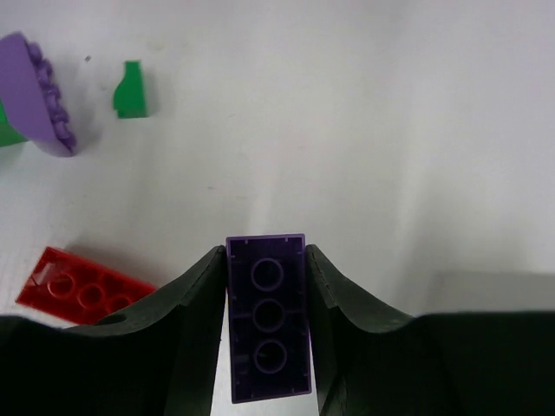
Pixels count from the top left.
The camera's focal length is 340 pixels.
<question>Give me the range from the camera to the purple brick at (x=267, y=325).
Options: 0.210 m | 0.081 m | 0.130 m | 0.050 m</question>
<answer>0.130 m</answer>
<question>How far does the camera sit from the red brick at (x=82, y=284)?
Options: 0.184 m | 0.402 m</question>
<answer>0.184 m</answer>
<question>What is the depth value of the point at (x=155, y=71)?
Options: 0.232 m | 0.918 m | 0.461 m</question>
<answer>0.232 m</answer>
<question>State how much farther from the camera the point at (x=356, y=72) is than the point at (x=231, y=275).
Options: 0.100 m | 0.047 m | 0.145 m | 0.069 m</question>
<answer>0.145 m</answer>
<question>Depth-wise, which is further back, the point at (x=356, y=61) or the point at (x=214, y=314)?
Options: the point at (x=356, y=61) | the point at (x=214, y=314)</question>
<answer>the point at (x=356, y=61)</answer>
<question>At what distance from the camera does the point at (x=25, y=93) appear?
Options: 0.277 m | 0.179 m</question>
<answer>0.179 m</answer>
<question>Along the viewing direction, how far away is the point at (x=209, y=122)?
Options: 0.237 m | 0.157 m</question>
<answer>0.237 m</answer>
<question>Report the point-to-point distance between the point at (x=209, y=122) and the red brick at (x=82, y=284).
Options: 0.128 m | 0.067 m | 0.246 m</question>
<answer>0.128 m</answer>
